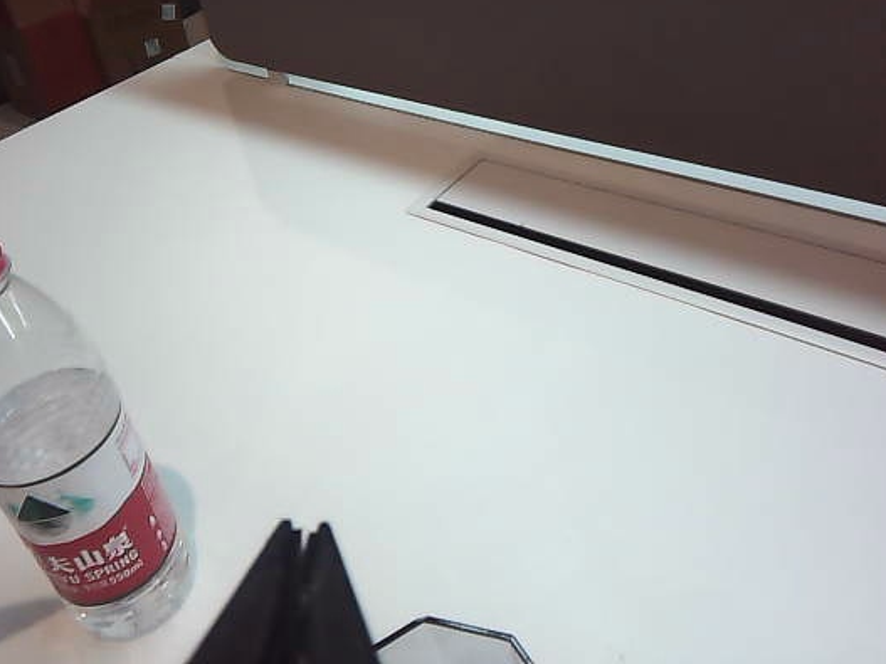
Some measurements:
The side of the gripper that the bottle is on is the left.
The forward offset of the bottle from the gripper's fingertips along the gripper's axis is 16 centimeters.
